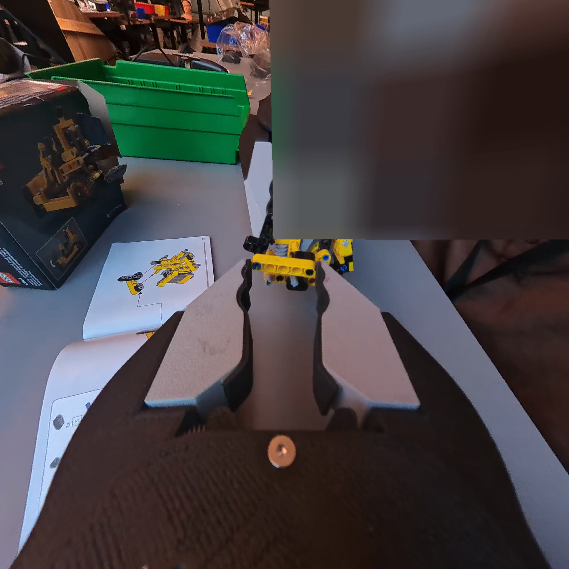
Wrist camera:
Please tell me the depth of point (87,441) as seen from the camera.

5.5 centimetres

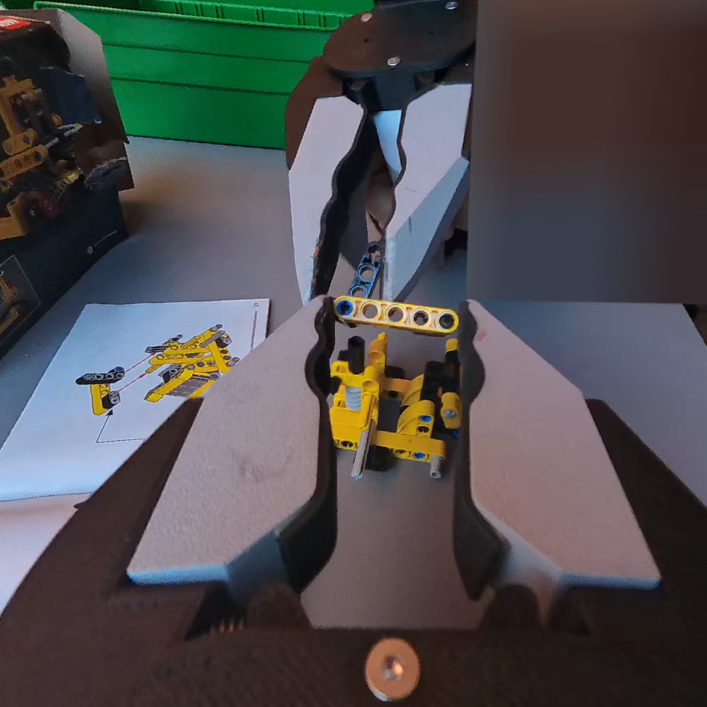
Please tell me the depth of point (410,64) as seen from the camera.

18.9 centimetres

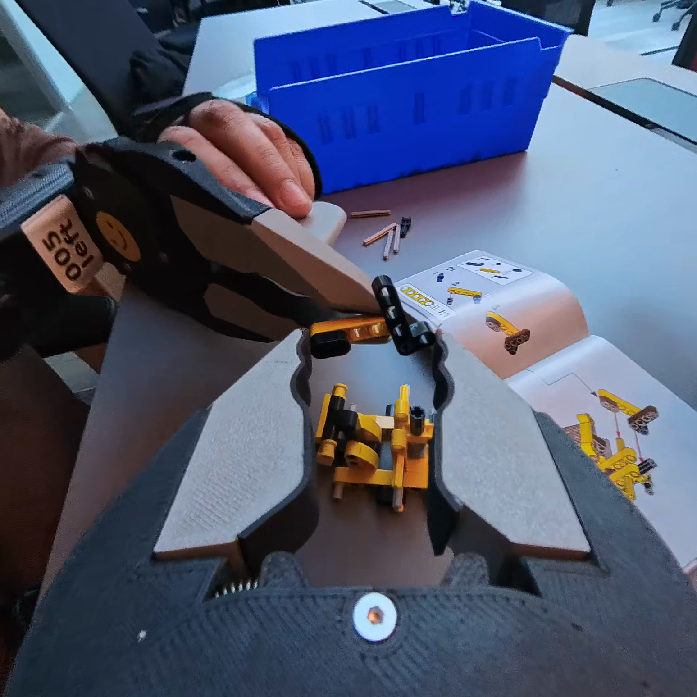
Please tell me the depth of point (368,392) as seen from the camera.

22.9 centimetres

